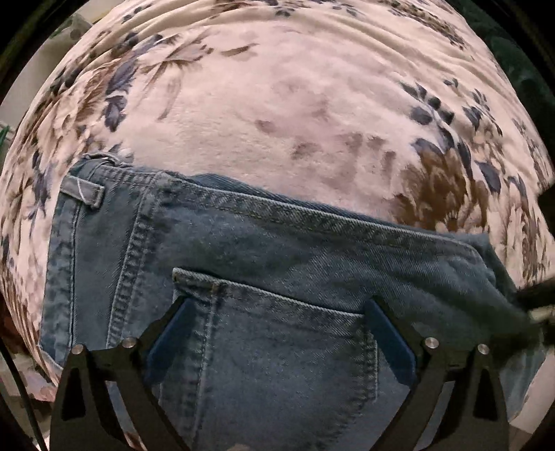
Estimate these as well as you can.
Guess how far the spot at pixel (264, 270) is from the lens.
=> 10.2 centimetres.
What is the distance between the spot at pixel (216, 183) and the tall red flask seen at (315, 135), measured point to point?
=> There isn't a tall red flask in this view.
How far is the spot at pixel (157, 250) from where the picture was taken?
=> 10.2 centimetres.
